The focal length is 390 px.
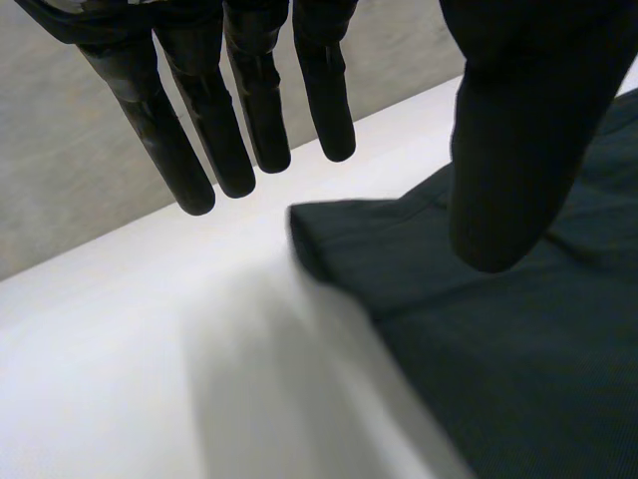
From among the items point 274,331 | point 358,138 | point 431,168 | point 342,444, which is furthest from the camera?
point 358,138

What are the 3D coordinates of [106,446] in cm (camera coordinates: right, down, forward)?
(-11.6, 11.0, 21.0)

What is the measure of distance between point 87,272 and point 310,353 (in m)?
0.321

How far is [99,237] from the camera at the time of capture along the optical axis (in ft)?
1.708

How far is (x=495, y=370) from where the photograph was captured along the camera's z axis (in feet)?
0.587

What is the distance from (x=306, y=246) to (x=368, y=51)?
39.0cm

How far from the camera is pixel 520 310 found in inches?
8.05

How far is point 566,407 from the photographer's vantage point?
15.7 cm

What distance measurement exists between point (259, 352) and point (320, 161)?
0.304m

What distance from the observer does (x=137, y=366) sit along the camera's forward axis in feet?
0.849

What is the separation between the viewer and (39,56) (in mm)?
431

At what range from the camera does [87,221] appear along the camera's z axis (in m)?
0.509

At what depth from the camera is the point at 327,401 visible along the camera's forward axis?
193 mm

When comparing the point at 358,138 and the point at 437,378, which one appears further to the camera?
the point at 358,138

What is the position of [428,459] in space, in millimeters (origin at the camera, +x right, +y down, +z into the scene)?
(44, 87, 157)

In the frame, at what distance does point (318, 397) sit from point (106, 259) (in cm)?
34.7

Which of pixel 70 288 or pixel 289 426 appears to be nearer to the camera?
pixel 289 426

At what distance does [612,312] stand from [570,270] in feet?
0.114

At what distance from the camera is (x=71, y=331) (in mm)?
326

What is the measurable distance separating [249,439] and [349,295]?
0.104 metres

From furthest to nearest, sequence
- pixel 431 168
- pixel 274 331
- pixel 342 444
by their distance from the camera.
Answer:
pixel 431 168 > pixel 274 331 > pixel 342 444

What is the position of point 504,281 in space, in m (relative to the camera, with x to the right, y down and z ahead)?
(0.106, 0.022, 0.222)

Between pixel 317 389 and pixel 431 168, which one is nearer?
pixel 317 389
